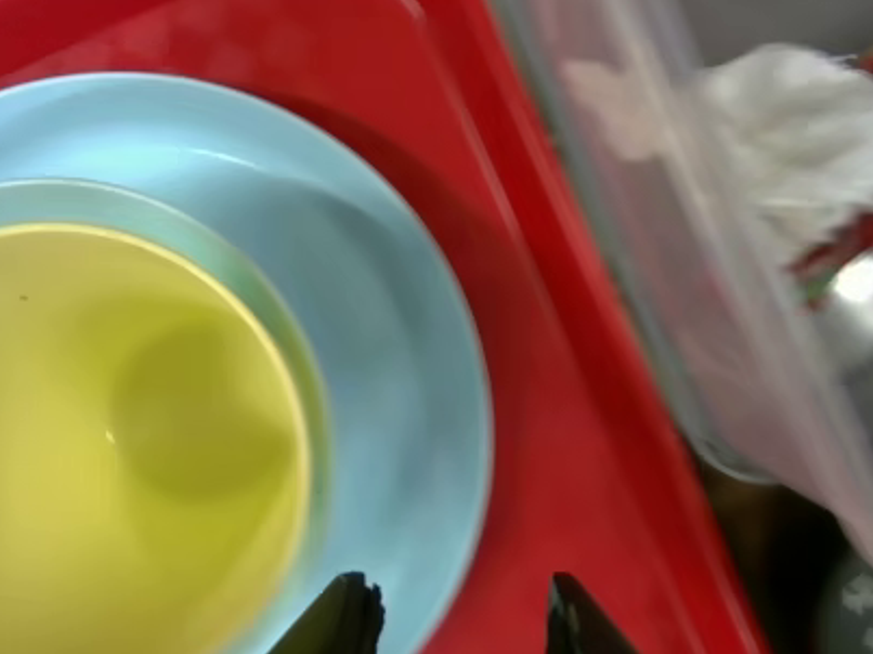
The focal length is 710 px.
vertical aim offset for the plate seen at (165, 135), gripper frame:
45 mm up.
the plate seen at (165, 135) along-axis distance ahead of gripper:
121 mm.
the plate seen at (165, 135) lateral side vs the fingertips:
Left.
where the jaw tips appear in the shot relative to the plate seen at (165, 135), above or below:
Below.
